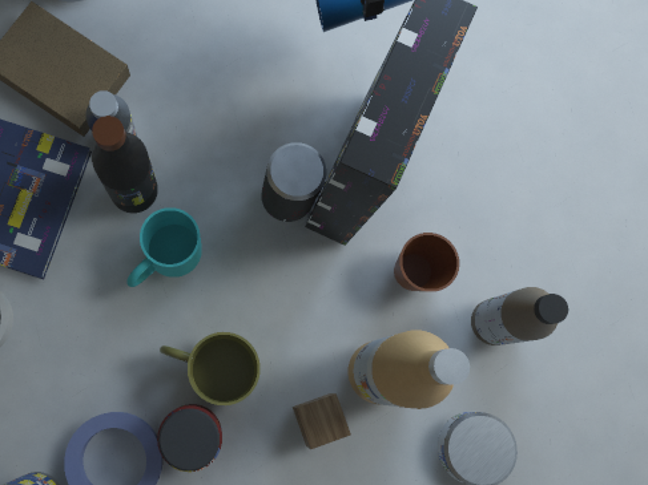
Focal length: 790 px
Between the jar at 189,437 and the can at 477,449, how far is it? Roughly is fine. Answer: 333 mm
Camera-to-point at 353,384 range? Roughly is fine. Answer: 936 mm
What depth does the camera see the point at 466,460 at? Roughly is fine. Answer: 921 mm
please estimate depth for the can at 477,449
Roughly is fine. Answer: 924 mm
